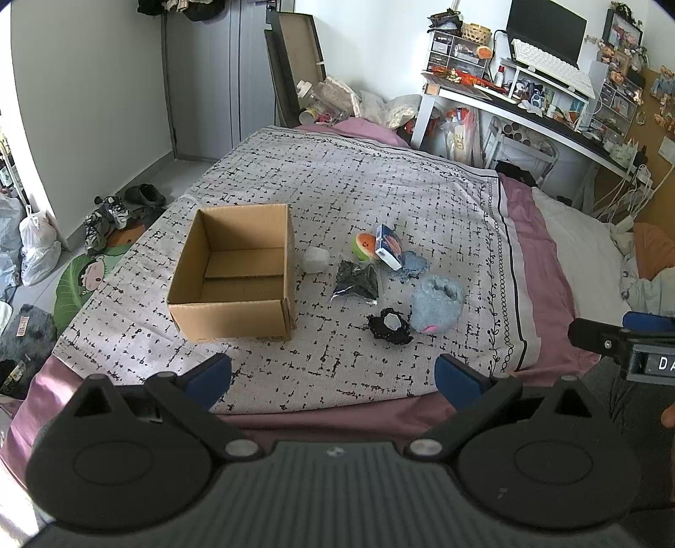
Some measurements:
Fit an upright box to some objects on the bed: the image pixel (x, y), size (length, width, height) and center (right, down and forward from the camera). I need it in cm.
blue-gray cloth: [438, 301], [7.7, 6.9, 6.8], [14.0, 5.3, 43.4] cm
clear bag of black material: [362, 280], [7.4, 7.3, 3.6], [3.3, 0.9, 48.4] cm
cardboard box: [233, 278], [21.0, 16.7, 8.9], [-14.6, -0.8, 44.2] cm
blue-gray cloth: [414, 264], [5.8, 4.3, 2.1], [12.7, -0.9, 52.2] cm
orange and green toy: [364, 244], [4.4, 3.3, 3.4], [4.4, -3.8, 53.0] cm

